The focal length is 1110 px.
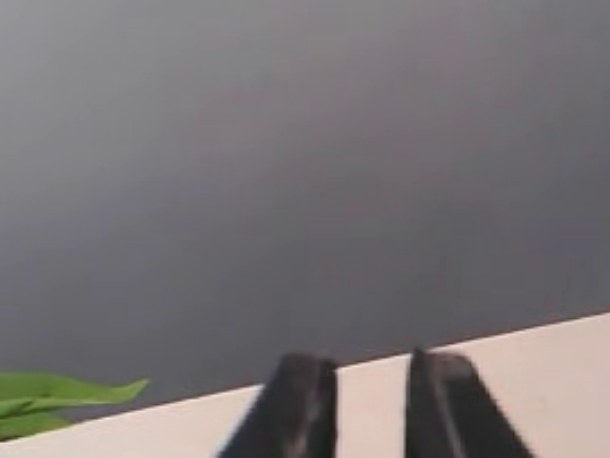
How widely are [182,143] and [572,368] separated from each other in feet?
1.53

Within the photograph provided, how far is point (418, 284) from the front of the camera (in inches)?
40.23

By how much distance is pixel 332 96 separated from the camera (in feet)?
3.18

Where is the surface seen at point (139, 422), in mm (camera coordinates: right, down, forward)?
(-105, 123, 737)

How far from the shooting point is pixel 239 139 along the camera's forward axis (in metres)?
0.99

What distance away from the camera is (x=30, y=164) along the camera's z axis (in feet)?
3.31

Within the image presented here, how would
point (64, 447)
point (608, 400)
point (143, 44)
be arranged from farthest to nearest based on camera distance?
1. point (143, 44)
2. point (64, 447)
3. point (608, 400)

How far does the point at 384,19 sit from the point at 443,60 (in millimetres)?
62

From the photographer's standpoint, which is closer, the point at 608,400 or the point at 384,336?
the point at 608,400

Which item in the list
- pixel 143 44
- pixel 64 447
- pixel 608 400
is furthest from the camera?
pixel 143 44

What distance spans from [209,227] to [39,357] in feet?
0.68

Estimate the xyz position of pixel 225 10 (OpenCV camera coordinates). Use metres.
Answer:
(-0.068, -0.187, 0.951)

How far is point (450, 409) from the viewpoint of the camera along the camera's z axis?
10.3cm

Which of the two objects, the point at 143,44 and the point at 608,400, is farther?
the point at 143,44

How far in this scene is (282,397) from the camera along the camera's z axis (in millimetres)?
105

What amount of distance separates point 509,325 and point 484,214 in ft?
0.36

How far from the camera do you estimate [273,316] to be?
1041 mm

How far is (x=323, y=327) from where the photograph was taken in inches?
41.02

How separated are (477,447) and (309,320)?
0.95m

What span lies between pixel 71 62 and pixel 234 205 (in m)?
0.19

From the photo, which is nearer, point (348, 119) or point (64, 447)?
point (64, 447)

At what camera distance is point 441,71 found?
37.69 inches

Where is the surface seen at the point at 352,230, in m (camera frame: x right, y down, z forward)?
(0.043, 0.001, 1.008)
